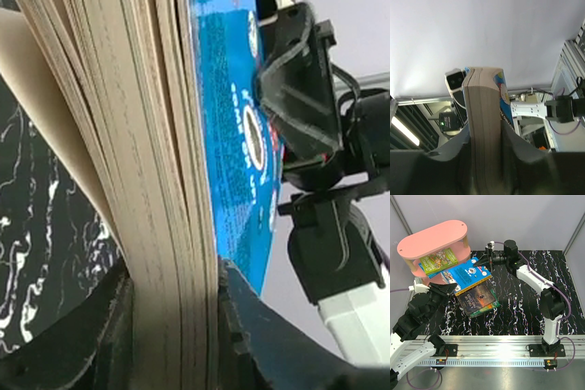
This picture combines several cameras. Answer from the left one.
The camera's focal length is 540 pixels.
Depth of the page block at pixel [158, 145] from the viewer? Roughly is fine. Maybe 12 cm.
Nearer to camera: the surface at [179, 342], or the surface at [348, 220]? The surface at [179, 342] is closer.
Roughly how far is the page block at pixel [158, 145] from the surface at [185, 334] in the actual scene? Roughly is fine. About 5 cm, straight-line.
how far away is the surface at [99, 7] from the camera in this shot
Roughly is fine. 11 cm.
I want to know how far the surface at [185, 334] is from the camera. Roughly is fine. Approximately 13 cm.
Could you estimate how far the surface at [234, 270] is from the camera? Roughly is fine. I'd estimate 14 cm.
